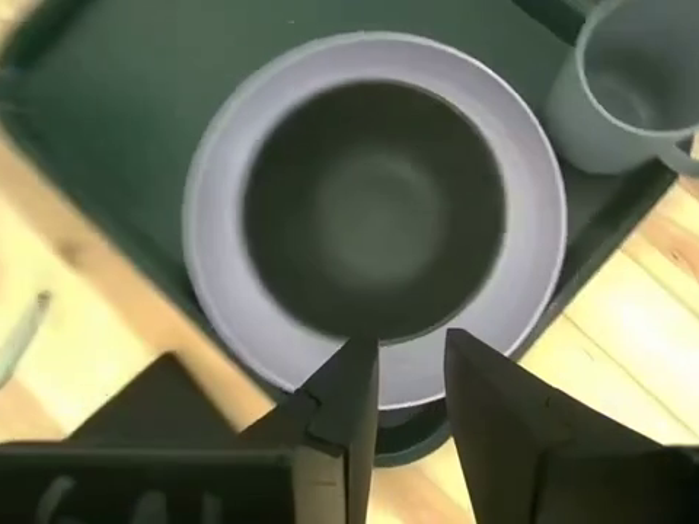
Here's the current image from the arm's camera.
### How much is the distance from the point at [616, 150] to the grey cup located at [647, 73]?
7.4cm

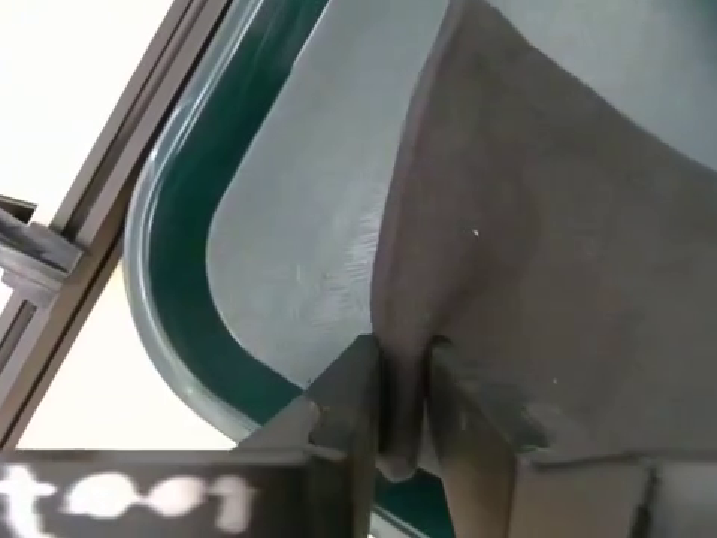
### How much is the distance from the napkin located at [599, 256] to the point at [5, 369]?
22.7cm

